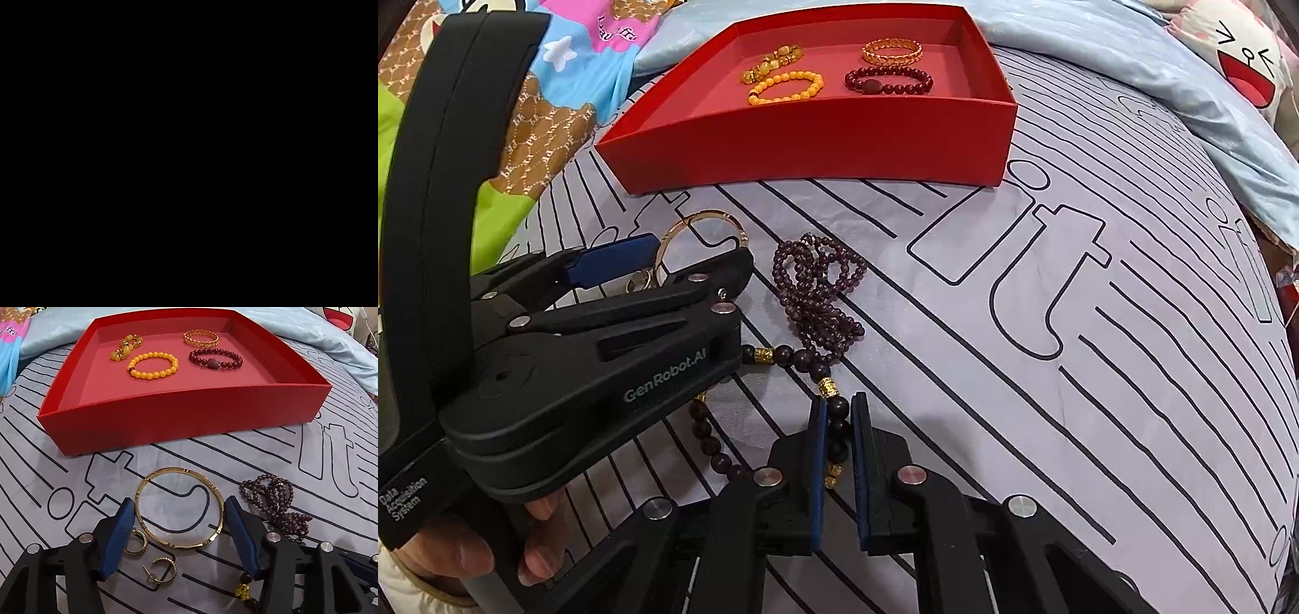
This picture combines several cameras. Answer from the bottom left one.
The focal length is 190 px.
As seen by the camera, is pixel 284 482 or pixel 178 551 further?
pixel 284 482

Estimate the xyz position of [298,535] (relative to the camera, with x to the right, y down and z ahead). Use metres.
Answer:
(0.080, 0.055, 0.117)

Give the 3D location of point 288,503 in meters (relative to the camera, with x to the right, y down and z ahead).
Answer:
(0.073, 0.032, 0.125)

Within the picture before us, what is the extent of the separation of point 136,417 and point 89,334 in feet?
0.653

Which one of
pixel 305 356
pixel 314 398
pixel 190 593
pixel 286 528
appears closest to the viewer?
pixel 190 593

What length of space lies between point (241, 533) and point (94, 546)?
71mm

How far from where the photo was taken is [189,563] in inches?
4.30

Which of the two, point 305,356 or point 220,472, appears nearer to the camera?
point 220,472

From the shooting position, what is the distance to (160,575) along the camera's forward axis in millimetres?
104

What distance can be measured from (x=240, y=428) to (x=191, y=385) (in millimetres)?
77

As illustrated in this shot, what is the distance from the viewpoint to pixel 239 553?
0.090 m

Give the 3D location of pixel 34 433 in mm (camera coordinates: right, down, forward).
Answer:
(-162, -27, 153)

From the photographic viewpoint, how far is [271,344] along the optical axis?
20.1cm

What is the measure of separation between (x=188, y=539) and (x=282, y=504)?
0.227 feet

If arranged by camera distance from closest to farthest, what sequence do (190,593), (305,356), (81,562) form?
(81,562), (190,593), (305,356)

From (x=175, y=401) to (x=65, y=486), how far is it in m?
0.106

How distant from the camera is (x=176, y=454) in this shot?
149 millimetres

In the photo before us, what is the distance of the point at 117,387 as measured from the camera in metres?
0.191

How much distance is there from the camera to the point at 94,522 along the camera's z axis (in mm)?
117

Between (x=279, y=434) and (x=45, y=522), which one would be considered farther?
(x=279, y=434)

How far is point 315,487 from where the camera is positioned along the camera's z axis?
0.139 m

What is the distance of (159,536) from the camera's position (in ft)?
0.383

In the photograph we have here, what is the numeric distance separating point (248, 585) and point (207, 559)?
0.033 metres
